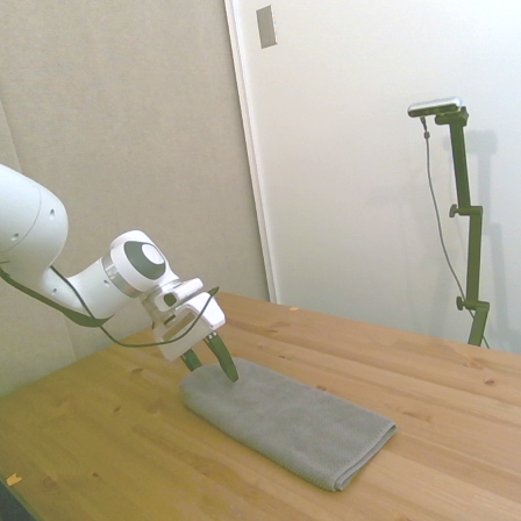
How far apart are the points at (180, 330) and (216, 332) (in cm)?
7.7
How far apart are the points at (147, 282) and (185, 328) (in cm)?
13.1
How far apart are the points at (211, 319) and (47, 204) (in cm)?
34.4
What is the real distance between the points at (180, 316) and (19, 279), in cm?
29.7
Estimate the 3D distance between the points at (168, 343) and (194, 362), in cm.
6.6
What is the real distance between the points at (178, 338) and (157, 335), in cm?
6.5
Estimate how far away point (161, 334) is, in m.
0.933
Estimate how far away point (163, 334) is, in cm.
93.2
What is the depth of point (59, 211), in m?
0.619
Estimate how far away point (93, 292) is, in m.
0.785
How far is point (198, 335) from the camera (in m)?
0.861
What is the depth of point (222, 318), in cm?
84.6
